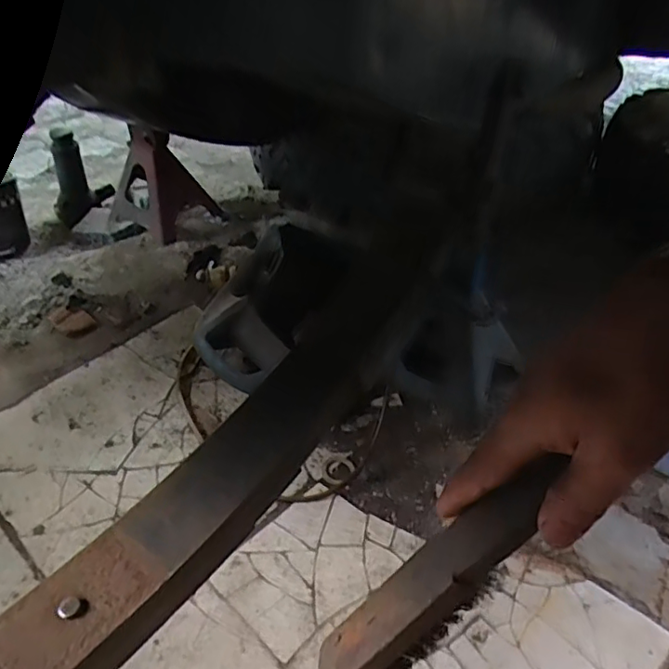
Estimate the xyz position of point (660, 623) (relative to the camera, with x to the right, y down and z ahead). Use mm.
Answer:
(319, 282, 572)

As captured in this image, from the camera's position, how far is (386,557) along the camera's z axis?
639mm

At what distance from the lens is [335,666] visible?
0.344m

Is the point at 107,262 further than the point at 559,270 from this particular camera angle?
No

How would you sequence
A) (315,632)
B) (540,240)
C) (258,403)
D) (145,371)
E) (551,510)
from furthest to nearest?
1. (540,240)
2. (145,371)
3. (315,632)
4. (258,403)
5. (551,510)

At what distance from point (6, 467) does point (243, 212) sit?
26.74 inches

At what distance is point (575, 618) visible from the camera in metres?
0.580

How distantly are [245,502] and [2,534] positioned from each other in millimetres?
399

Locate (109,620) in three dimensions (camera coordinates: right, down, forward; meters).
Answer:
(-0.134, 0.170, 0.348)

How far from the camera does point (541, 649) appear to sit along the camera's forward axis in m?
0.560

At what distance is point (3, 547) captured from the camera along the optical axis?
0.638m

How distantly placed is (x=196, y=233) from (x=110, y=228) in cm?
16.1

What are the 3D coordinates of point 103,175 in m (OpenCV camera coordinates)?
(-0.528, -0.365, 1.338)

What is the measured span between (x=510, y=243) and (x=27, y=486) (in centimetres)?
88.2

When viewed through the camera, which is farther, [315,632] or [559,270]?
[559,270]

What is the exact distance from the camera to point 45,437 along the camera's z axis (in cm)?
74.3

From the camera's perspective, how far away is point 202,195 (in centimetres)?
111.6

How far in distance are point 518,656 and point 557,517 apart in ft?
1.237

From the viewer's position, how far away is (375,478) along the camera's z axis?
0.723 metres

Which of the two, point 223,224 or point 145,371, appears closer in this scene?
point 145,371

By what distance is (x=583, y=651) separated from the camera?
55.7 cm

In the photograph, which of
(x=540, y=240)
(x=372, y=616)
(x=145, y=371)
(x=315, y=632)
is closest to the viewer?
(x=372, y=616)

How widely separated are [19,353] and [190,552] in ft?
2.000
